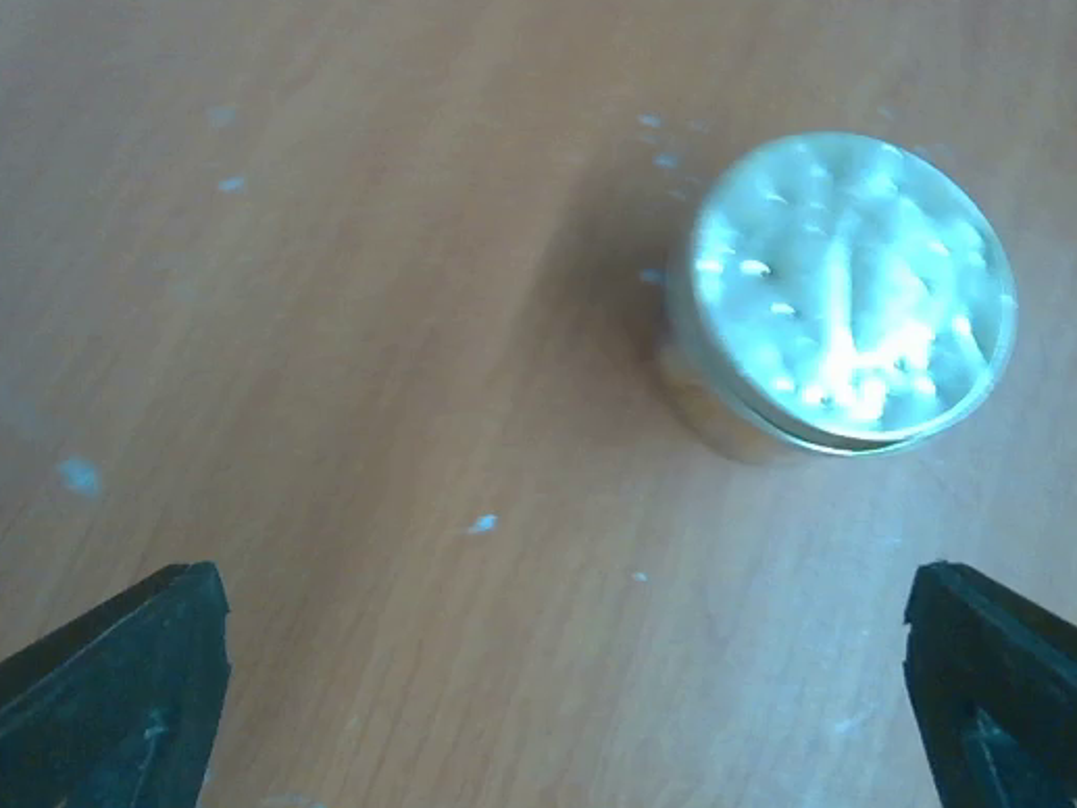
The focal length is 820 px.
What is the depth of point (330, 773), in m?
0.23
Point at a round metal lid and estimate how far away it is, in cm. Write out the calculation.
Location: (848, 275)
Edges: (687, 260), (1014, 315)
Apparent span = √((1014 - 687)² + (315 - 260)²) = 332 px
True span ≈ 8.3 cm
Depth = focal length · true span / apparent span = 820 · 8.3 / 332 = 20.5 cm
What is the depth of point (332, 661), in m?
0.23
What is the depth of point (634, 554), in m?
0.25
